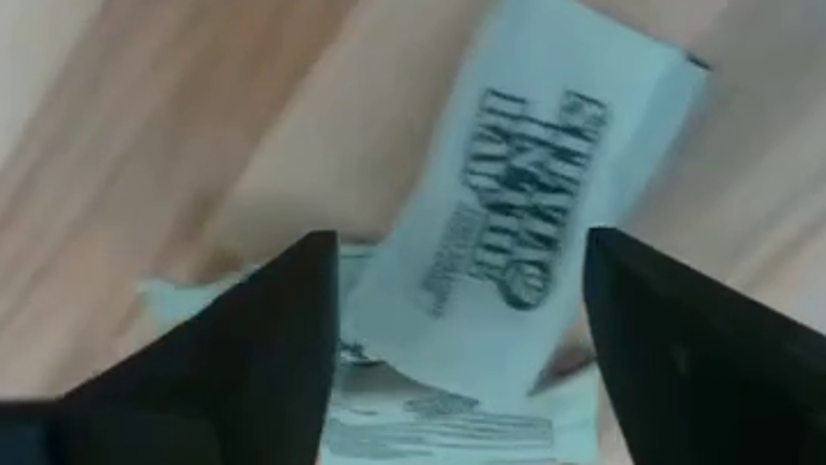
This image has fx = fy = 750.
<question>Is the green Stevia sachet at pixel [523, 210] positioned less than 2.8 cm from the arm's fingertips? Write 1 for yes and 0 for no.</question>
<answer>1</answer>
